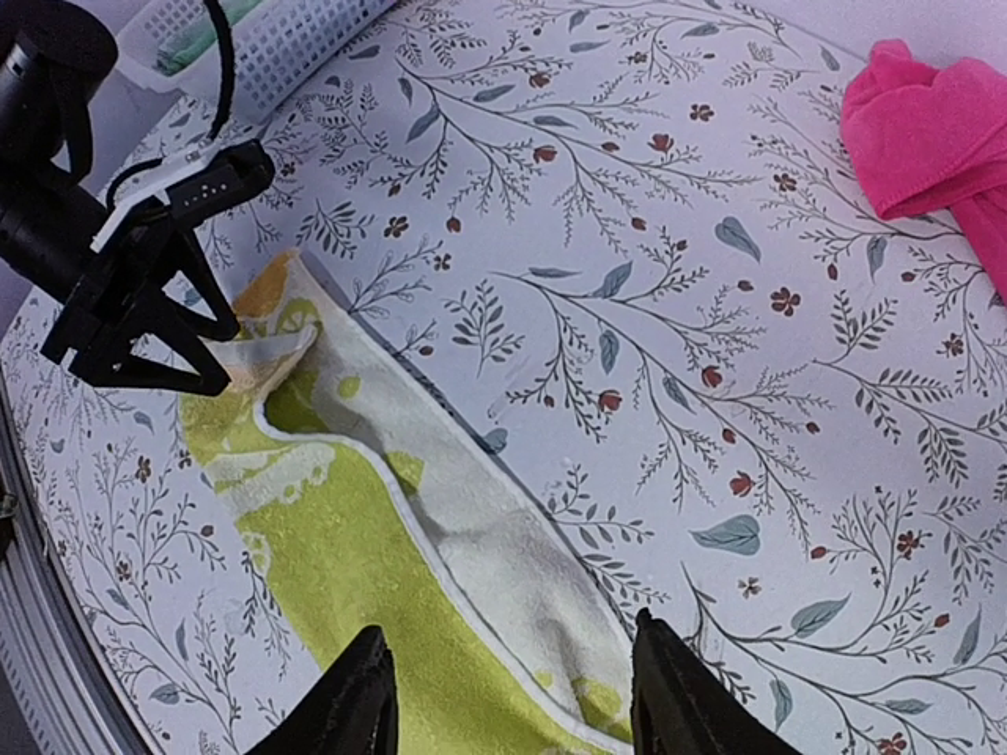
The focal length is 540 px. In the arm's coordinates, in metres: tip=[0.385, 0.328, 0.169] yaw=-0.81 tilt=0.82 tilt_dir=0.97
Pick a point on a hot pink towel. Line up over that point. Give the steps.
Hot pink towel: pixel (924, 129)
Where the gripper would land: (582, 597)
Offset right in the picture ≈ 0.211 m
Offset up in the picture ≈ 0.207 m
Picture right, in the arm's axes = (cos(yaw), sin(yaw)) = (cos(-0.81), sin(-0.81)) = (0.689, -0.724)
Picture up, in the arm's axes = (-sin(yaw), cos(yaw)) = (0.724, 0.689)
Move = offset right · picture right + offset up · picture up = 0.211 · (0.689, -0.724) + 0.207 · (0.724, 0.689) = (0.295, -0.010) m
Goal = tip + move = (0.385, 0.328) + (0.295, -0.010) = (0.680, 0.318) m
Length of the move = √(0.295² + (-0.010)²) = 0.295 m
Lined up before the move (within 0.02 m)? 0.295 ≥ 0.02, so no
